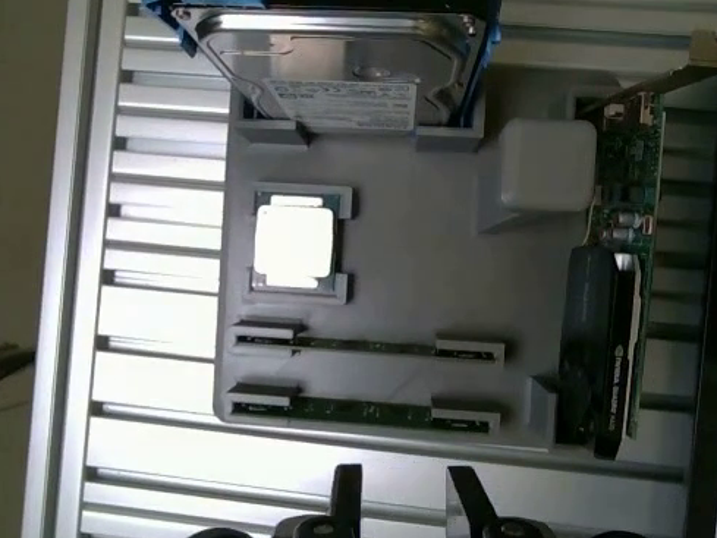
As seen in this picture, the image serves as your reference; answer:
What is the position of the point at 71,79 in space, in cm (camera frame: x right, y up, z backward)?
(-17.4, 11.5, -34.7)

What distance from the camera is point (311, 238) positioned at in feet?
1.033

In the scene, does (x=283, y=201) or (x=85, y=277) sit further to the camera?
(x=85, y=277)

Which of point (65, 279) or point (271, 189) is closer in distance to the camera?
point (271, 189)

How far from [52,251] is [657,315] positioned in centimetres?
35.3

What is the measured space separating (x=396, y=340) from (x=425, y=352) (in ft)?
0.059

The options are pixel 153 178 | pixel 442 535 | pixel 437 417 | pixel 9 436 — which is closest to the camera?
pixel 437 417

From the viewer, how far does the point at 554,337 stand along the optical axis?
31.5 centimetres

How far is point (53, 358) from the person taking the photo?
1.137 ft

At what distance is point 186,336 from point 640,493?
0.883ft

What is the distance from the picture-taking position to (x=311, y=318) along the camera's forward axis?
32.7cm

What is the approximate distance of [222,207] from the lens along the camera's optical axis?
337mm

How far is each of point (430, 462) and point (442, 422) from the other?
3.6 centimetres

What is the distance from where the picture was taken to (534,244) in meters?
0.317

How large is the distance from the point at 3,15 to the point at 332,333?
1322 mm

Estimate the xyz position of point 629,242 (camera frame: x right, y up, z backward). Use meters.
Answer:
(0.118, 0.011, -0.250)

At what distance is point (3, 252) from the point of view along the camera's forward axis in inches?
48.59

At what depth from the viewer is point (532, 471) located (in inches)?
12.55

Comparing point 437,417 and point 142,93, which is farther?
point 142,93

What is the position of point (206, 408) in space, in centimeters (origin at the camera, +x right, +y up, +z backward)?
(-8.9, -8.2, -33.8)

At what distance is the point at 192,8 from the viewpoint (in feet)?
0.596

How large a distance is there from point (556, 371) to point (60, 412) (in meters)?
0.295

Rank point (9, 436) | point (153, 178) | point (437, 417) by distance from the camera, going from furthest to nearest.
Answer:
point (9, 436), point (153, 178), point (437, 417)
